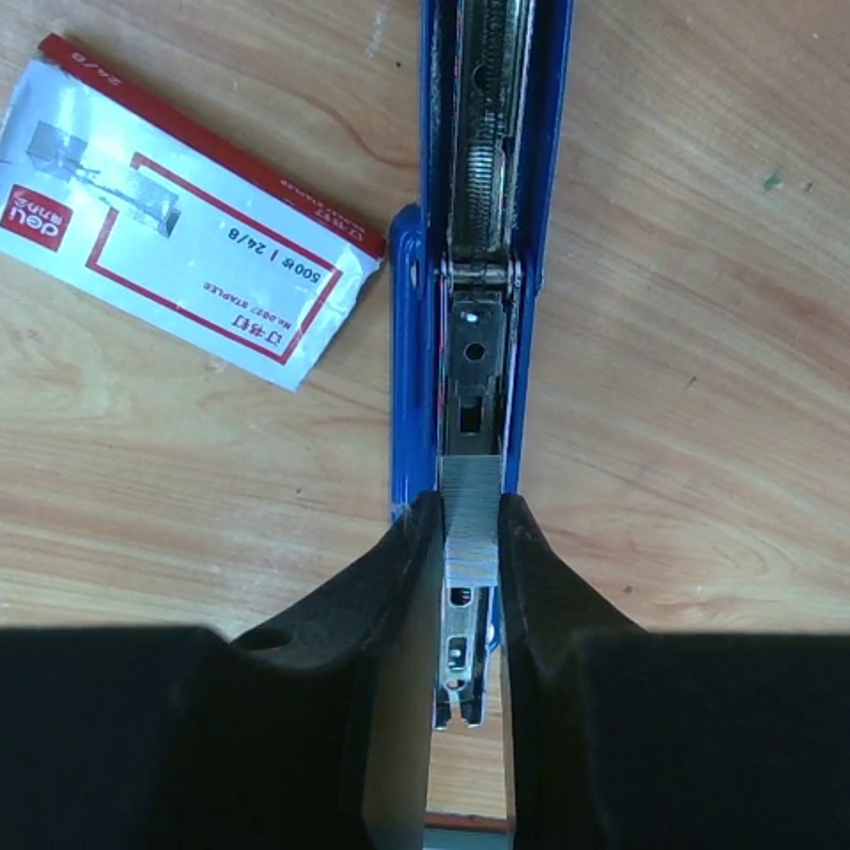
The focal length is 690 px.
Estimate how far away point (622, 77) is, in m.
0.140
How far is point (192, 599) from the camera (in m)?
0.207
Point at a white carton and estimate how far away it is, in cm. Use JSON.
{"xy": [110, 193], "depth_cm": 12.7}
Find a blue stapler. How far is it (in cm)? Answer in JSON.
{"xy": [468, 247], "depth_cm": 12.9}
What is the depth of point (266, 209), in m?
0.133
